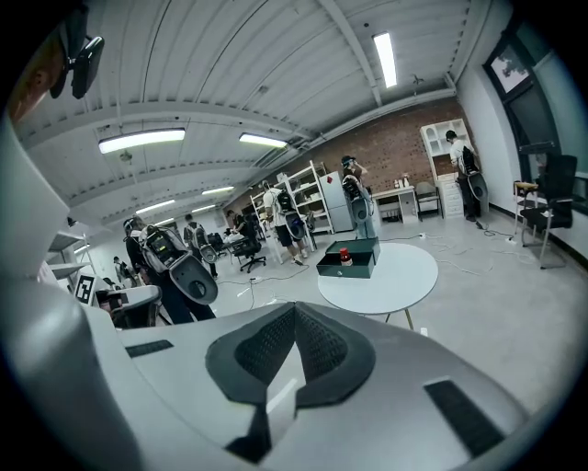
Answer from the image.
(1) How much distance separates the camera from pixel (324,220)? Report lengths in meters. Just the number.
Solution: 4.335
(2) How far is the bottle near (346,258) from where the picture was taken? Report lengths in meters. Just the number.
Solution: 0.571
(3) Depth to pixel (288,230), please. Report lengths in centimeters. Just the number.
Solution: 234.2
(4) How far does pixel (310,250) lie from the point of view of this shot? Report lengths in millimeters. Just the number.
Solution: 3096
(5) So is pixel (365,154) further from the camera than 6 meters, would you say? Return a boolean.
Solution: false
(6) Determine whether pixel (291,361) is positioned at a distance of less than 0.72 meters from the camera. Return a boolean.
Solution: false
